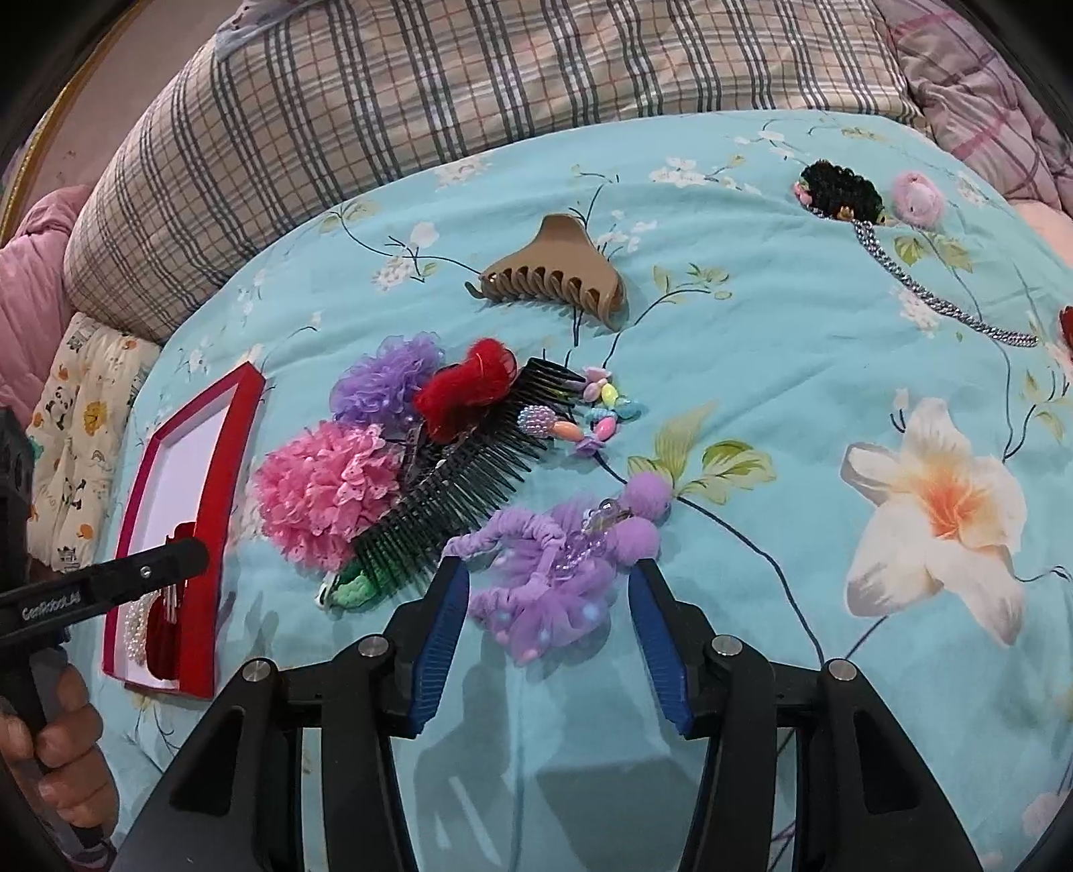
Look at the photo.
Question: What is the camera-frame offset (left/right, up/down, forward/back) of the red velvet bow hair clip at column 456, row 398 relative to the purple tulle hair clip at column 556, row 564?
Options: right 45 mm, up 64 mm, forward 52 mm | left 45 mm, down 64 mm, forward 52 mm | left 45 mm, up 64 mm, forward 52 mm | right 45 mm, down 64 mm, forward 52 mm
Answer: left 45 mm, up 64 mm, forward 52 mm

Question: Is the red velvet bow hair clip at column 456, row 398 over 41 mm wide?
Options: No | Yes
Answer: No

